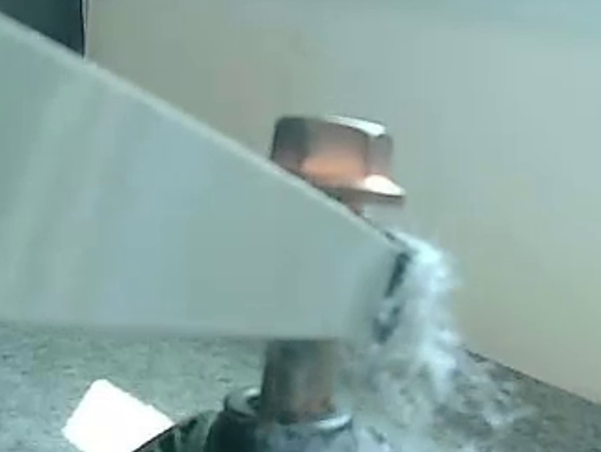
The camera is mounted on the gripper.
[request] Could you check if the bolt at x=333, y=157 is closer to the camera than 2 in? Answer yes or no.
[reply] No.
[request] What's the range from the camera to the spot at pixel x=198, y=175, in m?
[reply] 0.070 m.
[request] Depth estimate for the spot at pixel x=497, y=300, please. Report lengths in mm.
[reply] 525 mm.
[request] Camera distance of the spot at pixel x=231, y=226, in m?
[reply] 0.075 m.
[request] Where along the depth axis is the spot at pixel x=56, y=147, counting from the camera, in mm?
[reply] 61 mm.
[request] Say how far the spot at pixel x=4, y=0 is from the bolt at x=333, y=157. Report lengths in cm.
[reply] 68.3 cm.
